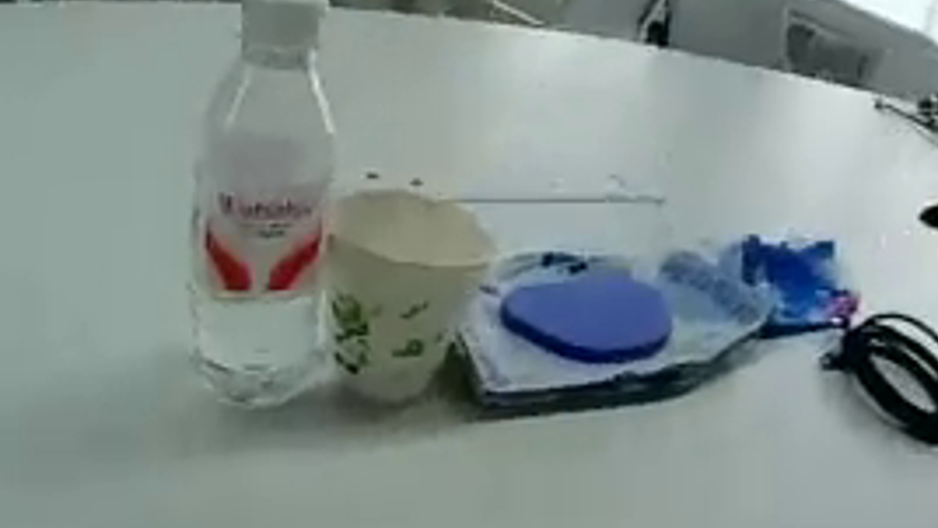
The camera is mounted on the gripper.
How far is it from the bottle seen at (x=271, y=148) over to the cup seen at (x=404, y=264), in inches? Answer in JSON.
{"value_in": 2.9}
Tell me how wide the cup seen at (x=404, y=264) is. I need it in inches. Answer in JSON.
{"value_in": 2.2}
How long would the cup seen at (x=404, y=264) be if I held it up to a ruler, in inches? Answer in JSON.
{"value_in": 3.6}
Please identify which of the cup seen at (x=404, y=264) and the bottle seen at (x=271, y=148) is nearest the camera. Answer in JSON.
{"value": "bottle"}
